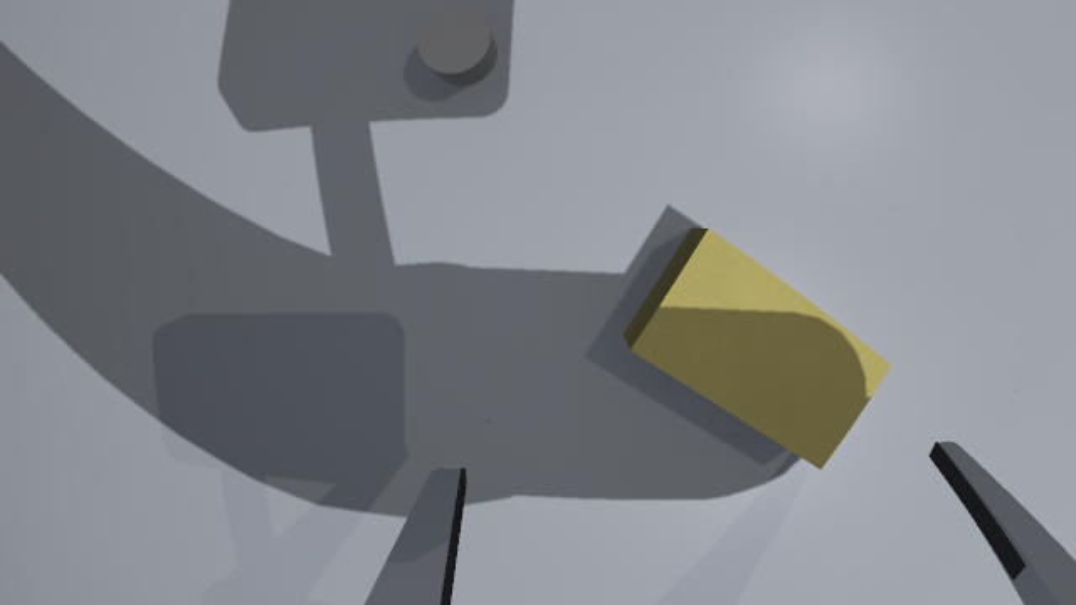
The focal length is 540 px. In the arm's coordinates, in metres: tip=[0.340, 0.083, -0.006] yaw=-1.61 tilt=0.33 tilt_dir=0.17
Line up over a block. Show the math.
Block: pixel (755, 347)
Where the gripper would land: (693, 405)
Gap right in the image ≈ 0.009 m
Gap up in the image ≈ 0.020 m
Image right, in the arm's axes = (cos(yaw), sin(yaw)) = (cos(-1.61), sin(-1.61)) = (-0.039, -0.999)
Image up, in the arm's axes = (-sin(yaw), cos(yaw)) = (0.999, -0.039)
Move = gap right · image right + gap up · image up = 0.009 · (-0.039, -0.999) + 0.020 · (0.999, -0.039) = (0.020, -0.010) m
Goal = tip + move = (0.340, 0.083) + (0.020, -0.010) = (0.360, 0.073) m
Distance to move = √(0.020² + (-0.010)²) = 0.022 m
Lined up before the move (within 0.02 m)? 0.022 ≥ 0.02, so no
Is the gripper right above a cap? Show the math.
Cap: pixel (458, 46)
Where the gripper would land: (693, 405)
Gap right in the image ≈ -0.059 m
Gap up in the image ≈ 0.088 m
Image right, in the arm's axes = (cos(yaw), sin(yaw)) = (cos(-1.61), sin(-1.61)) = (-0.039, -0.999)
Image up, in the arm's axes = (-sin(yaw), cos(yaw)) = (0.999, -0.039)
Move = gap right · image right + gap up · image up = -0.059 · (-0.039, -0.999) + 0.088 · (0.999, -0.039) = (0.090, 0.056) m
Goal = tip + move = (0.340, 0.083) + (0.090, 0.056) = (0.430, 0.139) m
Distance to move = √(0.090² + 0.056²) = 0.106 m
Lined up (within 0.02 m)? 0.106 ≥ 0.02, so no
